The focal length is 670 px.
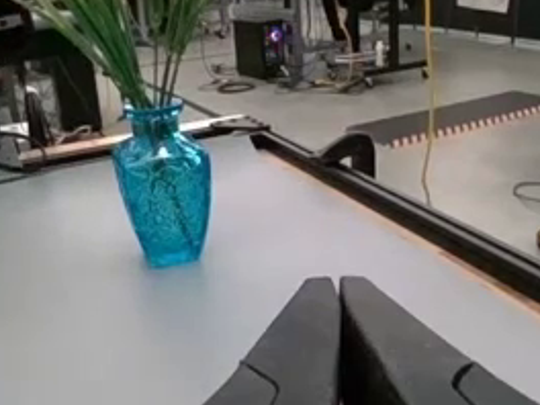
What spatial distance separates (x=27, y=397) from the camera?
0.39 m

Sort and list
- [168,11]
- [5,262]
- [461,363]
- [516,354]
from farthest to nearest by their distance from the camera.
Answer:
[5,262] → [168,11] → [516,354] → [461,363]

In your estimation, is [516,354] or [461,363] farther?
[516,354]

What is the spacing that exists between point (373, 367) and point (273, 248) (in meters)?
0.48

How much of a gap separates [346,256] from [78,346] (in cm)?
22.0

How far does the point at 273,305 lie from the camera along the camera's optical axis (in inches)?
18.56

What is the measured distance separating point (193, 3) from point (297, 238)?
0.21m

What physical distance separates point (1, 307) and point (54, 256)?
0.09 m

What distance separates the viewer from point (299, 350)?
77 mm

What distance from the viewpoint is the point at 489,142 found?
13.883 ft

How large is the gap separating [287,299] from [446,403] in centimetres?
41.8

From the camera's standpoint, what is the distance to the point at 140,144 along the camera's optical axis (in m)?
0.53

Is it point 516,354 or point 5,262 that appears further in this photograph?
point 5,262

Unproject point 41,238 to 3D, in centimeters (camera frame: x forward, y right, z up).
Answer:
(60.7, -20.8, -3.3)

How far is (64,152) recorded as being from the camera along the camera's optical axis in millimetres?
831

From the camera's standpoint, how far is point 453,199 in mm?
3363

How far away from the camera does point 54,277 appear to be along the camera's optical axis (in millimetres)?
530

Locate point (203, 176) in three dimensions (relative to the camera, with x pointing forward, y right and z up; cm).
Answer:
(53.6, -5.3, 2.1)

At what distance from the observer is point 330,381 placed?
0.230 ft

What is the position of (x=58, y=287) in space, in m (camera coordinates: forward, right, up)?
(0.514, -0.164, -0.066)

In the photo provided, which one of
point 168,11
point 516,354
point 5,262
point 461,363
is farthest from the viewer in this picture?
point 5,262

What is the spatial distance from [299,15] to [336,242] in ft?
18.05
